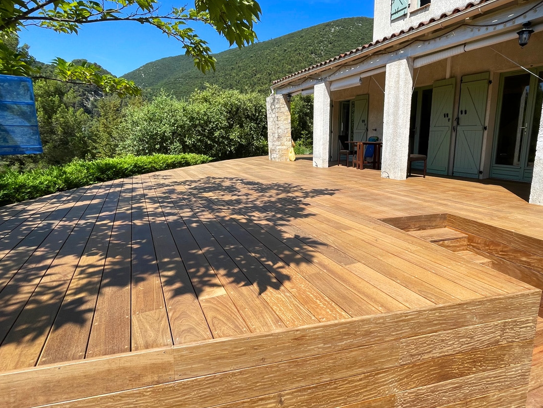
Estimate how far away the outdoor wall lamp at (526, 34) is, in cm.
354.3
